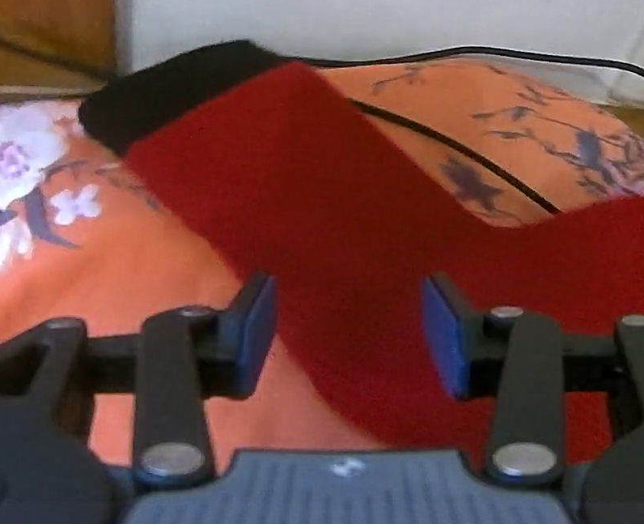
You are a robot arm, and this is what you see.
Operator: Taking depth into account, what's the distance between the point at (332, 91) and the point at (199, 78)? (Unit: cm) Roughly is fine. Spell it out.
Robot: seven centimetres
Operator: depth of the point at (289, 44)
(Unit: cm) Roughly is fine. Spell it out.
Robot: thirty-two centimetres
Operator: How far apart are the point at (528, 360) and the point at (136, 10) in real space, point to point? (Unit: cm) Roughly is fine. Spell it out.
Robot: twenty-eight centimetres
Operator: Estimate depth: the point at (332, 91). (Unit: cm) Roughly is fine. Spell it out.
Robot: twenty-nine centimetres
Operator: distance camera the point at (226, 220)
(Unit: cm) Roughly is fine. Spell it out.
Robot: twenty-five centimetres
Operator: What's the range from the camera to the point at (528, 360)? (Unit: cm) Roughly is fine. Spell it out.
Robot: nine centimetres
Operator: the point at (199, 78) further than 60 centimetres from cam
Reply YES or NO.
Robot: NO
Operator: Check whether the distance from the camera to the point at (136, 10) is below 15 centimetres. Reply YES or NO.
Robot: NO
